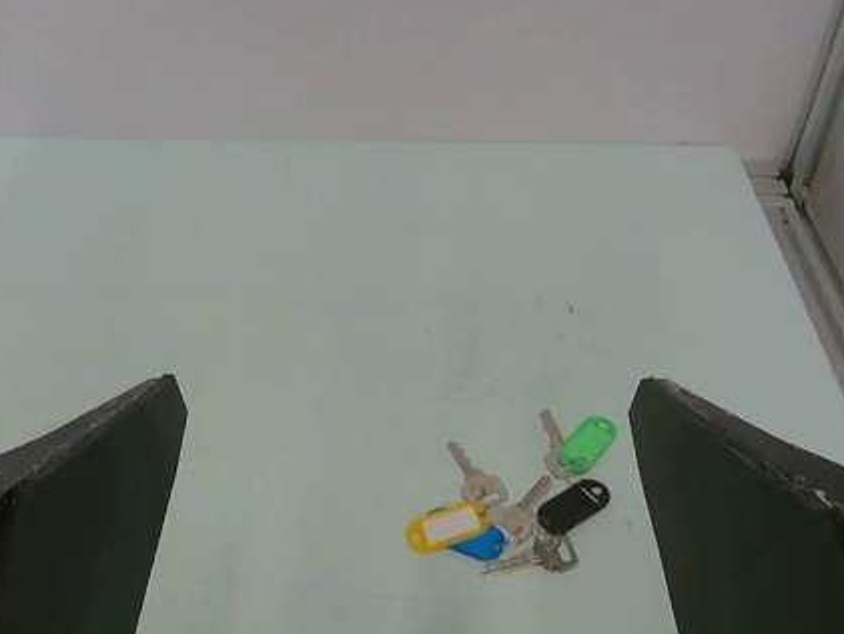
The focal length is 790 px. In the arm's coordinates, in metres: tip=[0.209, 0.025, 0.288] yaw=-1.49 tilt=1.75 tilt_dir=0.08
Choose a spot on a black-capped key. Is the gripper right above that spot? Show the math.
Black-capped key: at (578, 500)
Where the gripper would land: below the image
Error right in the image ≈ 0.083 m
Error up in the image ≈ 0.170 m
Image right, in the arm's axes = (cos(yaw), sin(yaw)) = (cos(-1.49), sin(-1.49)) = (0.081, -0.997)
Image up, in the arm's axes = (-sin(yaw), cos(yaw)) = (0.997, 0.081)
Move = error right × image right + error up × image up = 0.083 × (0.081, -0.997) + 0.170 × (0.997, 0.081) = (0.176, -0.069) m
New position = tip + move = (0.209, 0.025) + (0.176, -0.069) = (0.385, -0.044) m
Distance to move = √(0.176² + (-0.069)²) = 0.189 m
Lined up (within 0.02 m)? 0.189 ≥ 0.02, so no
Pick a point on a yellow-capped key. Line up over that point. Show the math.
Yellow-capped key: at (440, 530)
Where the gripper would land: below the image
Error right in the image ≈ 0.003 m
Error up in the image ≈ 0.151 m
Image right, in the arm's axes = (cos(yaw), sin(yaw)) = (cos(-1.49), sin(-1.49)) = (0.081, -0.997)
Image up, in the arm's axes = (-sin(yaw), cos(yaw)) = (0.997, 0.081)
Move = error right × image right + error up × image up = 0.003 × (0.081, -0.997) + 0.151 × (0.997, 0.081) = (0.151, 0.009) m
New position = tip + move = (0.209, 0.025) + (0.151, 0.009) = (0.360, 0.034) m
Distance to move = √(0.151² + 0.009²) = 0.151 m
Lined up already (within 0.02 m)? 0.151 ≥ 0.02, so no
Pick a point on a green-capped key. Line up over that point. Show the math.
Green-capped key: at (592, 440)
Where the gripper would land: below the image
Error right in the image ≈ 0.099 m
Error up in the image ≈ 0.215 m
Image right, in the arm's axes = (cos(yaw), sin(yaw)) = (cos(-1.49), sin(-1.49)) = (0.081, -0.997)
Image up, in the arm's axes = (-sin(yaw), cos(yaw)) = (0.997, 0.081)
Move = error right × image right + error up × image up = 0.099 × (0.081, -0.997) + 0.215 × (0.997, 0.081) = (0.222, -0.081) m
New position = tip + move = (0.209, 0.025) + (0.222, -0.081) = (0.431, -0.056) m
Distance to move = √(0.222² + (-0.081)²) = 0.236 m
Lined up already (within 0.02 m)? 0.236 ≥ 0.02, so no
